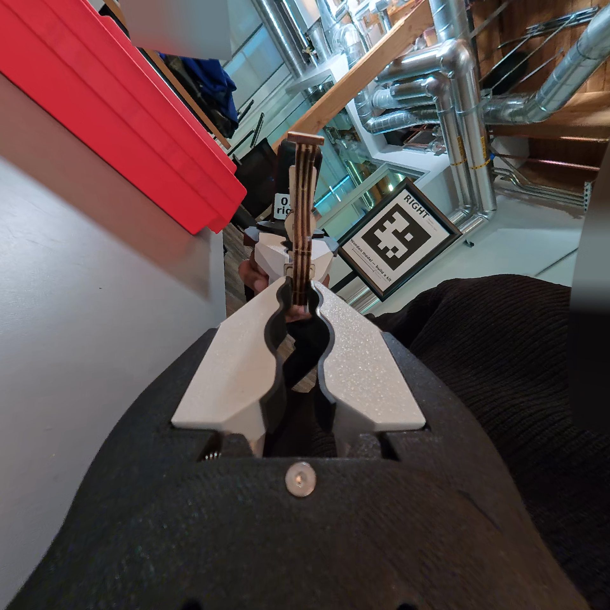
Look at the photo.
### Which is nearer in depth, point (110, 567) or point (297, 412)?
point (110, 567)

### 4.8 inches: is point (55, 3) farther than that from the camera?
yes

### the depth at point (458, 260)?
111.5 inches

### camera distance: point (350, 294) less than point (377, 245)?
no

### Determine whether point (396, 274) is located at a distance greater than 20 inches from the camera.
yes

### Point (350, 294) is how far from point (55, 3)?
125.5 inches

